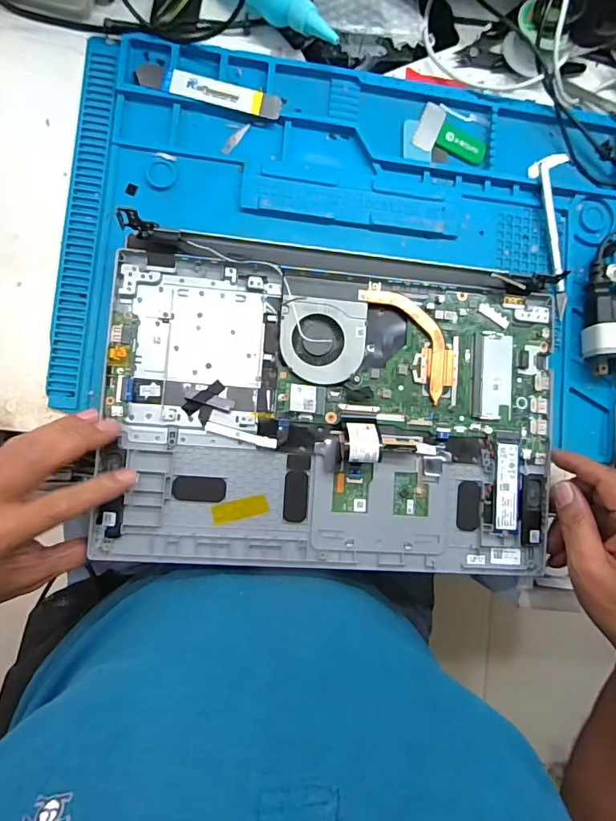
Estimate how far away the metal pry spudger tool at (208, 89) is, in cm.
39.0
